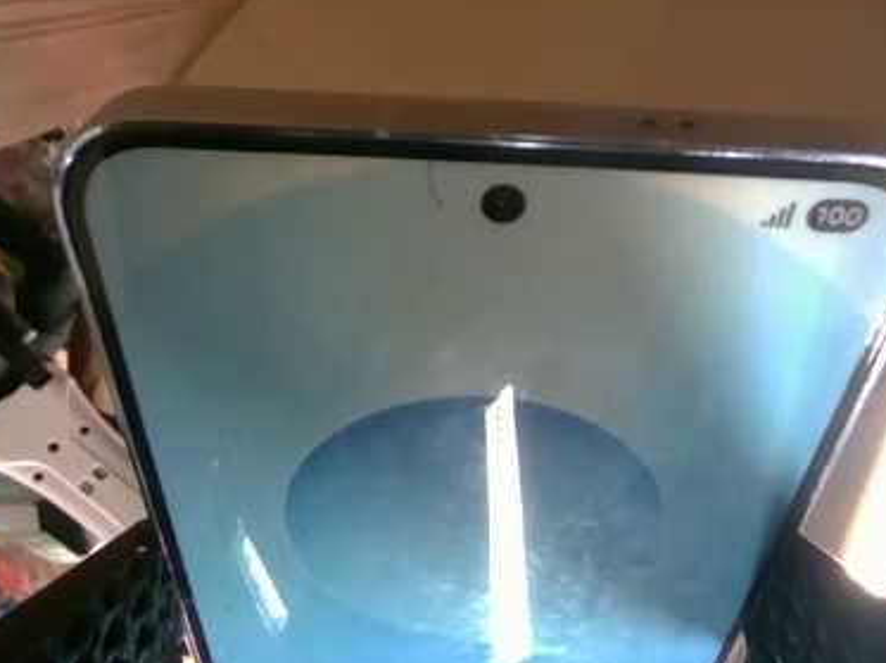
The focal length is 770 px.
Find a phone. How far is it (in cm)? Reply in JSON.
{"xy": [495, 333], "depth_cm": 7.1}
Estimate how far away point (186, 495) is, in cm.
8.3
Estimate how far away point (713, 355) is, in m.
0.072
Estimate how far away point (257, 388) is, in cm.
7.5
